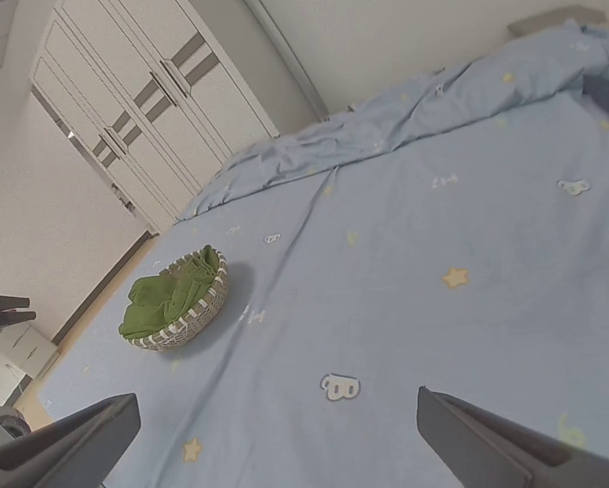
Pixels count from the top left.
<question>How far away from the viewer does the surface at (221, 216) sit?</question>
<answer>Somewhere near 106.4 cm.</answer>
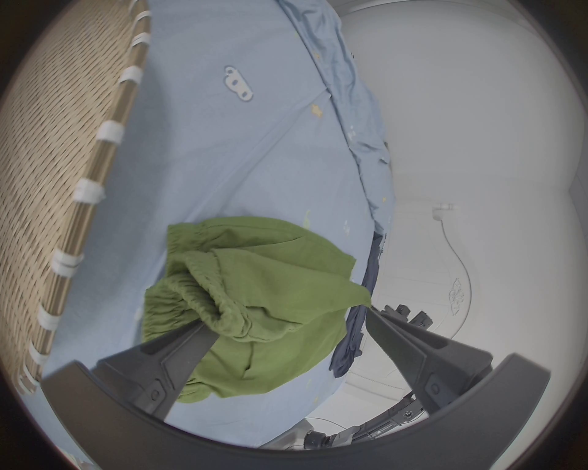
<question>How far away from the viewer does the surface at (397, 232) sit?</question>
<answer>Somewhere near 109.5 cm.</answer>
